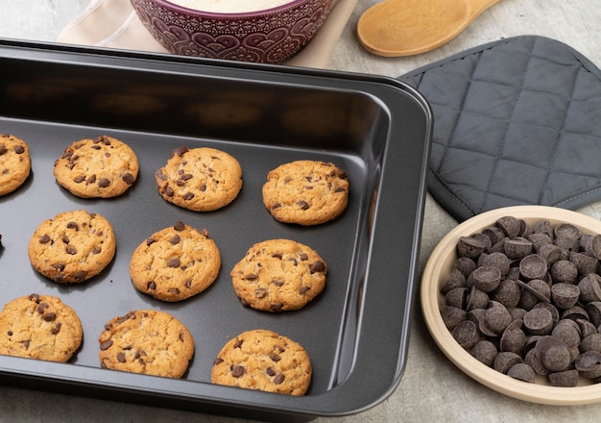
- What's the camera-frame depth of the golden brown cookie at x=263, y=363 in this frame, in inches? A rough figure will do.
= 25
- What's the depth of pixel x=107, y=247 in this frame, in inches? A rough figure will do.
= 27
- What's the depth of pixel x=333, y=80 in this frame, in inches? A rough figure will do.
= 28
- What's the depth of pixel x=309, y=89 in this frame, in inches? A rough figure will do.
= 28
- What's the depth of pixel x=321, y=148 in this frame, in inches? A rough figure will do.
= 30
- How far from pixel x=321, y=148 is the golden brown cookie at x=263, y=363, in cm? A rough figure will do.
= 17
